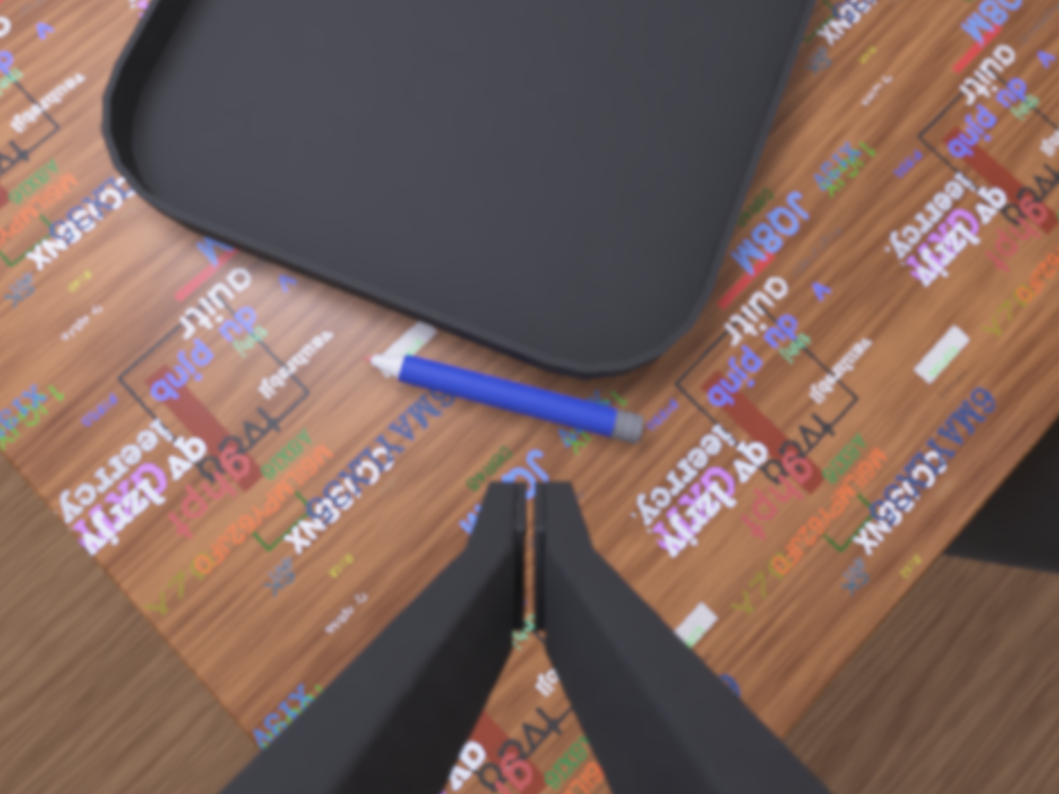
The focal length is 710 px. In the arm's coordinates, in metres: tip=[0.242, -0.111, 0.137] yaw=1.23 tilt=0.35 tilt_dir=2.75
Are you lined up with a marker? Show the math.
Marker: at (512, 397)
Going straight down, the gripper lands at: (523, 506)
Error right in the picture ≈ -0.005 m
Error up in the picture ≈ 0.041 m
Picture right, in the arm's axes = (cos(yaw), sin(yaw)) = (cos(1.23), sin(1.23)) = (0.334, 0.942)
Picture up, in the arm's axes = (-sin(yaw), cos(yaw)) = (-0.942, 0.334)
Move = error right × picture right + error up × picture up = -0.005 × (0.334, 0.942) + 0.041 × (-0.942, 0.334) = (-0.040, 0.009) m
Target = tip + move = (0.242, -0.111) + (-0.040, 0.009) = (0.202, -0.102) m
Length of the move = √((-0.040)² + 0.009²) = 0.041 m
Lined up (within 0.02 m)? 0.041 ≥ 0.02, so no
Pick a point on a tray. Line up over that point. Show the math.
Tray: at (485, 32)
Going straight down, the gripper lands at: (523, 506)
Error right in the picture ≈ -0.019 m
Error up in the picture ≈ 0.201 m
Picture right, in the arm's axes = (cos(yaw), sin(yaw)) = (cos(1.23), sin(1.23)) = (0.334, 0.942)
Picture up, in the arm's axes = (-sin(yaw), cos(yaw)) = (-0.942, 0.334)
Move = error right × picture right + error up × picture up = -0.019 × (0.334, 0.942) + 0.201 × (-0.942, 0.334) = (-0.196, 0.049) m
Target = tip + move = (0.242, -0.111) + (-0.196, 0.049) = (0.046, -0.062) m
Length of the move = √((-0.196)² + 0.049²) = 0.202 m
Lined up already (within 0.02 m)? 0.202 ≥ 0.02, so no
